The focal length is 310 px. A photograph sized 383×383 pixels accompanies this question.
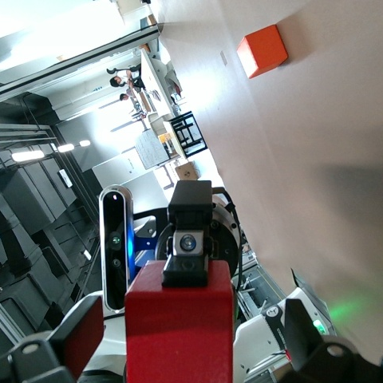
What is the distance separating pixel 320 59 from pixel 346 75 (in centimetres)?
4.7

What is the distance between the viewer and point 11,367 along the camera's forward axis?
10.3cm

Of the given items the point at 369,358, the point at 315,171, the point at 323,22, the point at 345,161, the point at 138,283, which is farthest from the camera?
the point at 369,358

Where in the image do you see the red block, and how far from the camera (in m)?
[181,327], 0.174 m

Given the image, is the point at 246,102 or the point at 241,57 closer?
the point at 241,57

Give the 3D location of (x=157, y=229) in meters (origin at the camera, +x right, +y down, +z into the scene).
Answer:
(-0.034, 0.039, 0.321)

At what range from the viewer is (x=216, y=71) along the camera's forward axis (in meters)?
0.76

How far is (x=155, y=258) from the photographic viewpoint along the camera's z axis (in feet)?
0.99

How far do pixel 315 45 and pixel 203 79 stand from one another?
0.60 meters

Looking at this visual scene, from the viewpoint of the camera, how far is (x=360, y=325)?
58.4 cm

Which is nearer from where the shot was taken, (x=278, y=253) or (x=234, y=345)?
(x=234, y=345)

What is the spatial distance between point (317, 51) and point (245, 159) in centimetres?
51.1

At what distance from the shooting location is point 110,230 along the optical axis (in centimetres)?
31.5

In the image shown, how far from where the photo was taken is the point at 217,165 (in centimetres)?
132.4

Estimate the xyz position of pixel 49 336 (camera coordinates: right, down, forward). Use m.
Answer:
(-0.057, 0.058, 0.128)

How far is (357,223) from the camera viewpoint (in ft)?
1.40

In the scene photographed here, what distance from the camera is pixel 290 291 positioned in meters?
1.05

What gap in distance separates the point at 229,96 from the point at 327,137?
1.288ft
